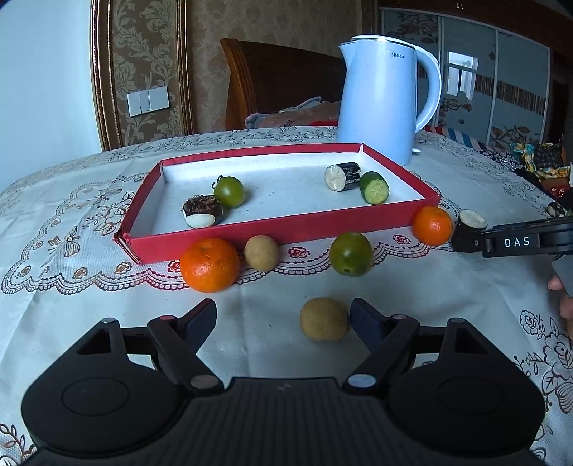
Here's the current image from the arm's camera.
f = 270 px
**With the camera looking straight north, which compass direction, west or east, leads from the green fruit at pixel (x=351, y=250) toward the small orange at pixel (x=211, y=262)?**
West

**If a vertical line swept across the image from right to left, which would it hit last: the green fruit at pixel (x=351, y=250) or the small orange at pixel (x=211, y=262)?**
The small orange

